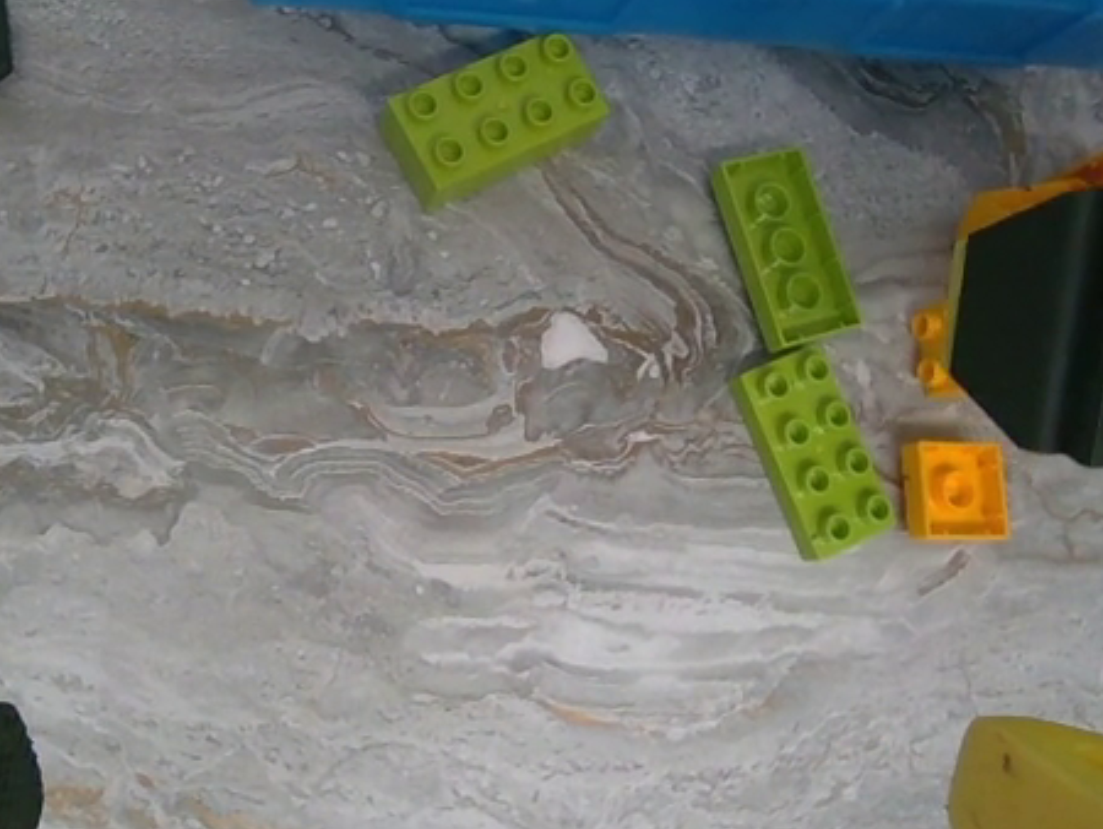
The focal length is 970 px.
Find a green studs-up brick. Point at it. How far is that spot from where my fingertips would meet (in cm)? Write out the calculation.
Where the fingertips would meet: pixel (483, 770), depth ≈ 9.3 cm
Green studs-up brick: pixel (814, 452), depth ≈ 30.5 cm
Forward = object depth − fingertip depth = 30.5 − 9.3 = 21.2 cm
Right of the fingertips ≈ 10.8 cm
Down from the fingertips ≈ -2.1 cm
Straight-line distance = √(forward² + right² + down²) = √(21.2² + 10.8² + (-2.1)²) = 23.9 cm
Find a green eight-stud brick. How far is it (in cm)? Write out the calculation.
Location: (496, 116)
Edge pixels: (399, 160), (589, 71)
Apparent size = √((589 − 399)² + (160 − 71)²) = 210 px
Actual size ≈ 6.7 cm
Depth = focal length × actual size / apparent size = 970 × 6.7 / 210 = 30.9 cm
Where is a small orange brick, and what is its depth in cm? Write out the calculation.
Location: (954, 489)
Edge pixels: (955, 442), (955, 538)
Apparent size = 538 − 442 = 96 px
Actual size ≈ 3.2 cm
Depth = focal length × actual size / apparent size = 970 × 3.2 / 96 = 32.3 cm
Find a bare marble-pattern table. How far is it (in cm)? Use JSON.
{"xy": [288, 629], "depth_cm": 26.8}
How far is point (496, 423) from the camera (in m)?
0.293
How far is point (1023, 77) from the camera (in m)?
0.367
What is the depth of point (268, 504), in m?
0.273
